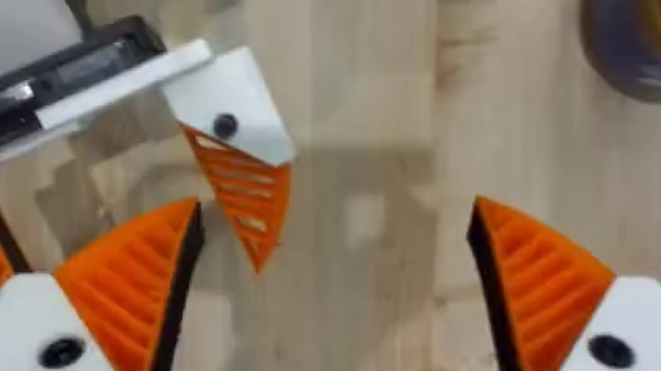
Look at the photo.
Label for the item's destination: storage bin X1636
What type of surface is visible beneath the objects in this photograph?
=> A pale wooden surface
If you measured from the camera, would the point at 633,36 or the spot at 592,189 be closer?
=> The point at 633,36.
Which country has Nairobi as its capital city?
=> Nairobi is the capital city of Kenya.
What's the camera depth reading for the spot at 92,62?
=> 0.224 m.
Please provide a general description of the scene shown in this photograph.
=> The view looks down on a light wooden surface, with two orange, ribbed gripper fingers on white mounts reaching in from the lower corners and a space between them. At the upper left, another orange, slatted finger is attached to a white piece beside a dark and silver mechanism. Part of a dark, rounded object is visible at the upper right, and soft shadows fall across the wood.
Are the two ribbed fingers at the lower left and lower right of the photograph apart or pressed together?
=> Apart
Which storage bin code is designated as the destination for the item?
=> X1636
